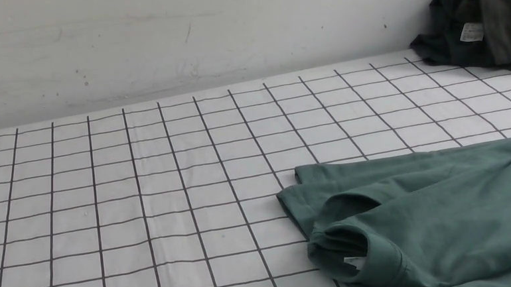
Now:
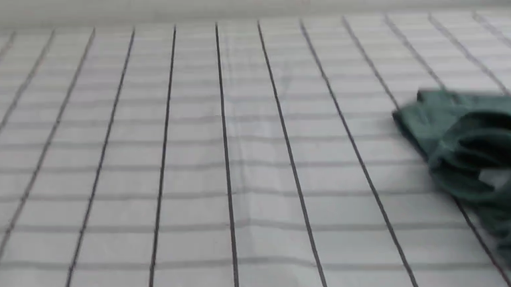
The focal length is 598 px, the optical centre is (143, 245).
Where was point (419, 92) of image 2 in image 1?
[296, 171]
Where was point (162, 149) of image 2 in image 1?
[100, 259]
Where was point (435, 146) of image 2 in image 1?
[311, 227]
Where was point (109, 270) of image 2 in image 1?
out of view
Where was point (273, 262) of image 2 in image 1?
out of view
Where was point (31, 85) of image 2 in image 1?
out of view
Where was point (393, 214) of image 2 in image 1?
out of view
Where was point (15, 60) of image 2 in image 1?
out of view
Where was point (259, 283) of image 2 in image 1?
out of view
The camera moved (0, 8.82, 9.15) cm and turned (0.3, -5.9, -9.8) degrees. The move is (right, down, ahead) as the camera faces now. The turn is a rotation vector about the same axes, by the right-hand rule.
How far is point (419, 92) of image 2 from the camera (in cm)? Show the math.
In image 1: (296, 171)
Lens distortion: small
With the camera's turn undone = (296, 171) rotated by (-0.3, 5.9, 9.8) degrees = (374, 205)
Shift in y = 205 − 92 = 113 px
Pixels from centre = 205 − 245 = -40 px
Depth = (focal length × move down − pixels from centre × move ahead) / shift = (598 × 8.82 − (-40) × 9.15) / 113 = (5274.36 − (-366)) / 113 = 5640.36 / 113 = 49.9 cm
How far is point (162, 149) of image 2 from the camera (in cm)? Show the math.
In image 1: (100, 259)
Lens distortion: small
With the camera's turn undone = (100, 259) rotated by (-0.3, 5.9, 9.8) degrees = (159, 260)
Shift in y = 260 − 149 = 111 px
Pixels from centre = 260 − 245 = 15 px
Depth = (focal length × move down − pixels from centre × move ahead) / shift = (598 × 8.82 − 15 × 9.15) / 111 = (5274.36 − 137.25) / 111 = 5137.11 / 111 = 46.3 cm
